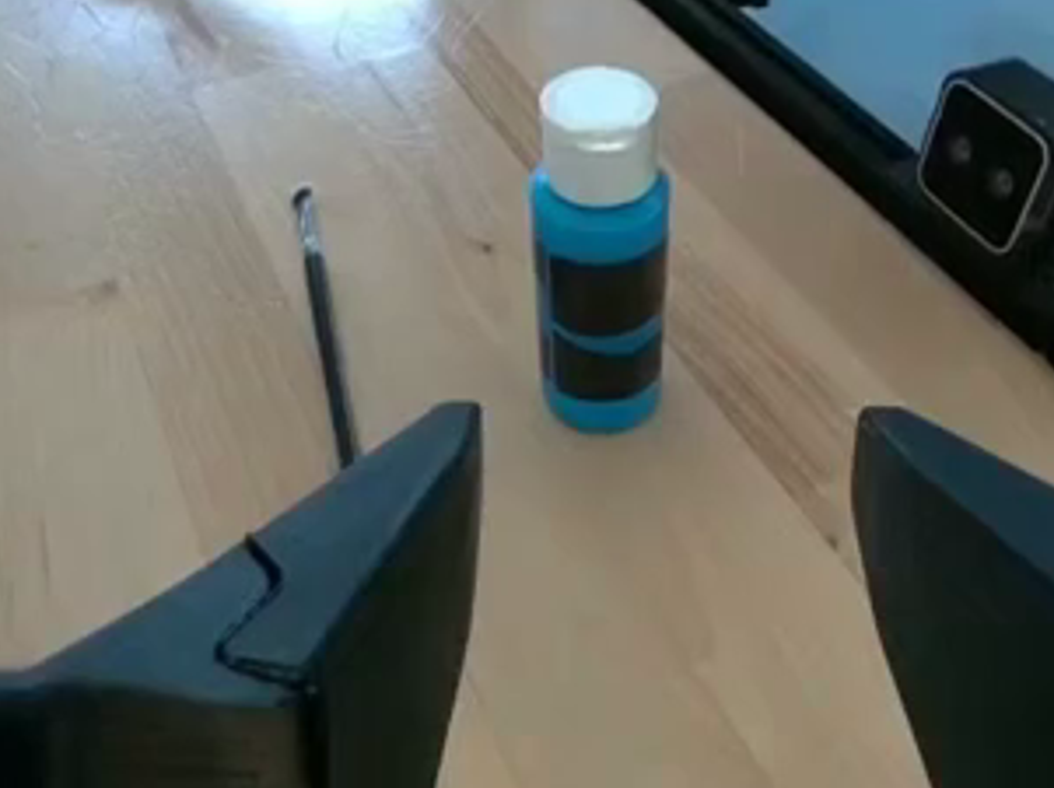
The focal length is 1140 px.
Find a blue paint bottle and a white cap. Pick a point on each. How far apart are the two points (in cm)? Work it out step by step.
Blue paint bottle: at (600, 180), depth ≈ 25.7 cm
White cap: at (600, 103), depth ≈ 25.6 cm
Difference across the image ≈ 1.7 cm
Depth difference = 25.7 - 25.6 = 0.1 cm
Straight-line distance = sqrt(difference across the image^2 + depth difference^2) = sqrt(1.7^2 + 0.1^2) = 1.7 cm
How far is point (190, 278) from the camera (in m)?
0.363
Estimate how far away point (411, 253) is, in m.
0.369
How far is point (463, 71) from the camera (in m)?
0.449
